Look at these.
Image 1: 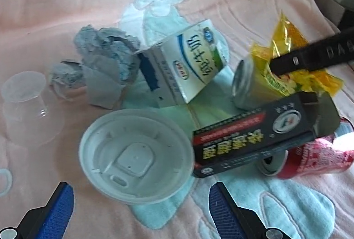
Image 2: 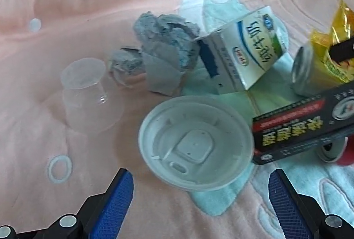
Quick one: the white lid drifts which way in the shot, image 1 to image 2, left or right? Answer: right
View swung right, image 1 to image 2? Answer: no
